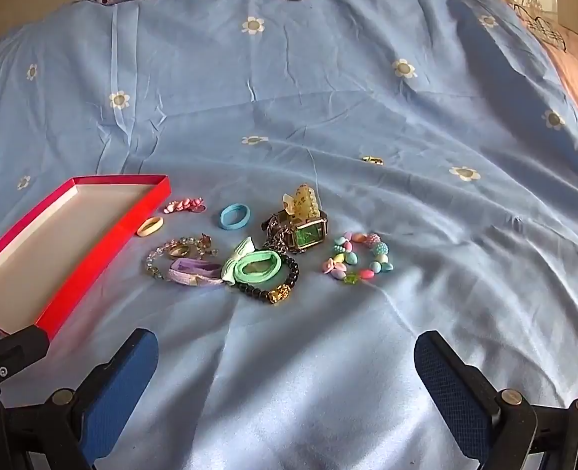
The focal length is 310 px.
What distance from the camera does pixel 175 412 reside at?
146 millimetres

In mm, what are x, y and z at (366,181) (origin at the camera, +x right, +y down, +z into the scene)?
(92, -64, 356)

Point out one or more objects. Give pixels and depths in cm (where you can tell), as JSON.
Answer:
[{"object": "green-faced watch", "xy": [310, 232], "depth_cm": 28.3}, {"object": "blue hair tie", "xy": [234, 216]}, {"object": "green bow tie", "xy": [251, 267]}, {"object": "black bead bracelet", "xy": [290, 280]}, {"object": "pastel bead bracelet", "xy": [358, 257]}, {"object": "purple band", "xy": [196, 273]}]

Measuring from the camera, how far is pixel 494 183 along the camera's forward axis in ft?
1.133

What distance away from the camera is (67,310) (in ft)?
0.743

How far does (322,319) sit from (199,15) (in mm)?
667

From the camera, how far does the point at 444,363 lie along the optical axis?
8.2cm

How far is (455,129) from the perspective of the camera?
1.600 feet

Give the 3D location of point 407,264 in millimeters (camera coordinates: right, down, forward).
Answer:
(99, 24, 243)

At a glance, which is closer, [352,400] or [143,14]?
[352,400]

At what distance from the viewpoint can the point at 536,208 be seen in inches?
11.08

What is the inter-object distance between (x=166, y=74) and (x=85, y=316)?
0.535m

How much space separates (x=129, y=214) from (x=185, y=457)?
274 mm

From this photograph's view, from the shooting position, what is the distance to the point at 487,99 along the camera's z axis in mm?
489

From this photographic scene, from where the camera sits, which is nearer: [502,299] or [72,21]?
[502,299]

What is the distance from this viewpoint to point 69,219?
1.218 feet

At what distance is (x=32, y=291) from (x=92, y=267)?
0.323ft

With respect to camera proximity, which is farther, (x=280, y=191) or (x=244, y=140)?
(x=244, y=140)
